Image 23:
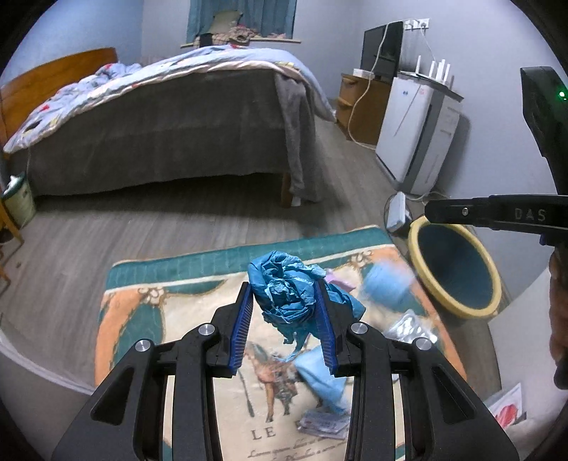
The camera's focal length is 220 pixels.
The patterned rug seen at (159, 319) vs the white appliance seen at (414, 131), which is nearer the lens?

Going with the patterned rug.

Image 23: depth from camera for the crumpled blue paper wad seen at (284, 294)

Somewhere near 11.1 cm.

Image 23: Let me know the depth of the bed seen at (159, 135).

Maybe 59.0 cm.

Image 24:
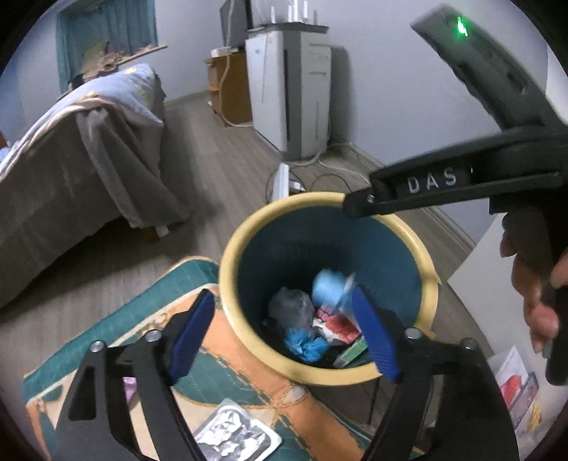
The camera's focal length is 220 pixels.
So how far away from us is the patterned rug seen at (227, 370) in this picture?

I'd estimate 18.4 cm.

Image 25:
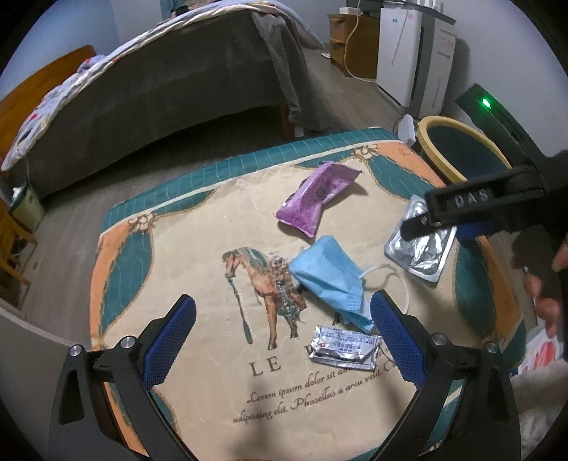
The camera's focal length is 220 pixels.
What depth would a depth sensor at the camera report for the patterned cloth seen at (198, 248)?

The camera is 23.1 cm from the patterned cloth seen at (198, 248).

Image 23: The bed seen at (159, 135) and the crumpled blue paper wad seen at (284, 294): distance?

Approximately 73.0 cm.

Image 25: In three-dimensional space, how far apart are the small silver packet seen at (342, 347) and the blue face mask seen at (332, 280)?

Straight line: 5.8 cm.

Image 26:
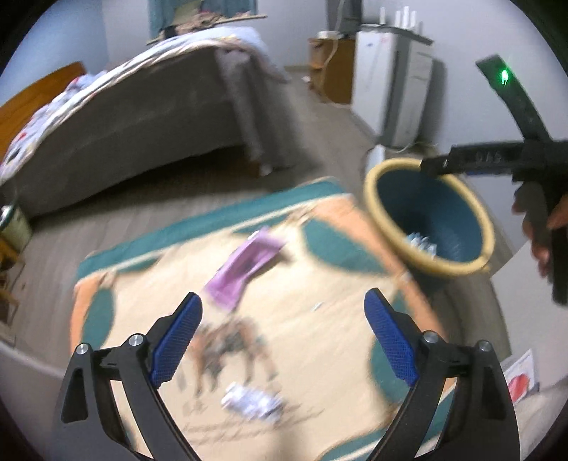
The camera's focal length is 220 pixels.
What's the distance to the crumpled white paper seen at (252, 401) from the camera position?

17.0 cm.

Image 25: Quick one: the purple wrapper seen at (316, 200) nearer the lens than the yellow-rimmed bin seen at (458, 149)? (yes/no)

yes

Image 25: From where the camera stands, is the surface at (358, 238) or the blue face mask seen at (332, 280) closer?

The blue face mask seen at (332, 280), by the look of it.

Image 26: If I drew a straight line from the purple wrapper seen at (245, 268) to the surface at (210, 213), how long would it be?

Approximately 12.1 cm.

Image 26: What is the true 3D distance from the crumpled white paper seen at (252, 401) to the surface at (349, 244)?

About 22.5 cm.

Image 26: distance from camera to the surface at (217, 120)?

57.4 cm or so.

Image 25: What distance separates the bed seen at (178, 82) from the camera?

49.9 cm.

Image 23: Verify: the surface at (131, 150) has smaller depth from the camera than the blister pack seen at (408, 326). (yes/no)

no

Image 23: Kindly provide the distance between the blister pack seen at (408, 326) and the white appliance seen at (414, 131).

~91.3 cm

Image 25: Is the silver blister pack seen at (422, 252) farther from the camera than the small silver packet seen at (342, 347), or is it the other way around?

It would be the silver blister pack.

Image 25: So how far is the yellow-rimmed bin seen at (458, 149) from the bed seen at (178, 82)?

Roughly 78.8 cm.

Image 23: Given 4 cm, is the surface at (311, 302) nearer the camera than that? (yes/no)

no

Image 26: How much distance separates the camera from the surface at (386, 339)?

I'd say 8.0 cm.

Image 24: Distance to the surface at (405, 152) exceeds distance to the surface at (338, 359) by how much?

My estimate is 29.0 cm.

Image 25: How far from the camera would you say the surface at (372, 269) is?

Looks like 20.0 cm.

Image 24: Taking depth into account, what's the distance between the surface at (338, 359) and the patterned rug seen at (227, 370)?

23.8 cm

